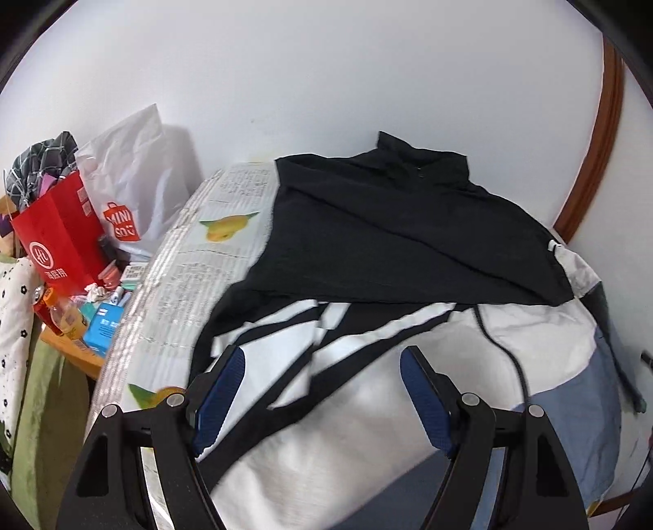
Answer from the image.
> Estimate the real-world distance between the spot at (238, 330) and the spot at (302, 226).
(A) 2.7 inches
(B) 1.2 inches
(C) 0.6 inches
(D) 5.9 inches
D
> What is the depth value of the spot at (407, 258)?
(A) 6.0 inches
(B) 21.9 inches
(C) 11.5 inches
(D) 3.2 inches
C
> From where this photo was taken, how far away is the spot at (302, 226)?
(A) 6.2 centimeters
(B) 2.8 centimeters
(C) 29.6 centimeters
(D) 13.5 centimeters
C
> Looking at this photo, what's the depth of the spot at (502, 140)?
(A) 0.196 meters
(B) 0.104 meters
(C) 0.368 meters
C
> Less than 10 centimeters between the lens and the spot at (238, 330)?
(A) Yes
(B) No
B
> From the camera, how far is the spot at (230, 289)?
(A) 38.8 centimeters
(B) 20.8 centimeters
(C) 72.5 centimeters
B
